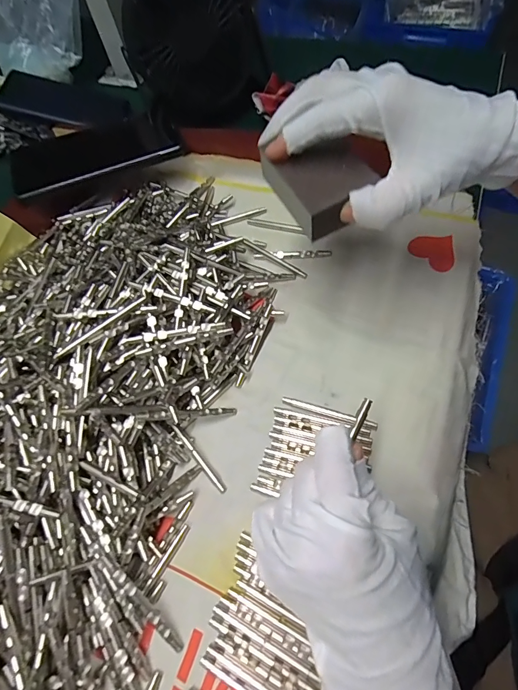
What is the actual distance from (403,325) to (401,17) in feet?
4.136

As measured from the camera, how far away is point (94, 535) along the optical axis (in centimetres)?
24.3

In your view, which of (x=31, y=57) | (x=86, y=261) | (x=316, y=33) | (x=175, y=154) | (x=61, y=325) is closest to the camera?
(x=61, y=325)

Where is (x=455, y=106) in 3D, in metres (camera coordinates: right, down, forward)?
(0.105, -0.126, 0.203)

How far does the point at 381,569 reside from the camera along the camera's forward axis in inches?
6.61

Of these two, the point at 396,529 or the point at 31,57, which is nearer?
the point at 396,529

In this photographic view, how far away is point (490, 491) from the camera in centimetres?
39.3

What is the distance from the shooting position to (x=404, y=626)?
17.2 centimetres

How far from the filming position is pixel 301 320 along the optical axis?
31.9cm

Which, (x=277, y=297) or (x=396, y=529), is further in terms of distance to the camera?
(x=277, y=297)

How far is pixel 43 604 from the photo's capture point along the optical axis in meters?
0.229

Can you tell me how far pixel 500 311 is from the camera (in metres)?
0.800

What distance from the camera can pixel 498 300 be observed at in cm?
81.6

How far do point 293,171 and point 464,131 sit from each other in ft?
0.312

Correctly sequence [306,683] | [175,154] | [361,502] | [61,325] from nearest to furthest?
[361,502], [306,683], [61,325], [175,154]

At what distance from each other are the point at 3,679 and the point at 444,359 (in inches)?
12.86

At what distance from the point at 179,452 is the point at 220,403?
4.5cm

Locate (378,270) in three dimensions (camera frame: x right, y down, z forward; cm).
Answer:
(10.2, -6.3, 32.9)

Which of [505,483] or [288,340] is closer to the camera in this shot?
[288,340]

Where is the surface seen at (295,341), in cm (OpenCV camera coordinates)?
(2.9, -0.2, 31.0)

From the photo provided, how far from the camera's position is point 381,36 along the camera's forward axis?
3.227ft

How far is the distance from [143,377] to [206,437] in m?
0.062

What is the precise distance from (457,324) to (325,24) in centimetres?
108.9
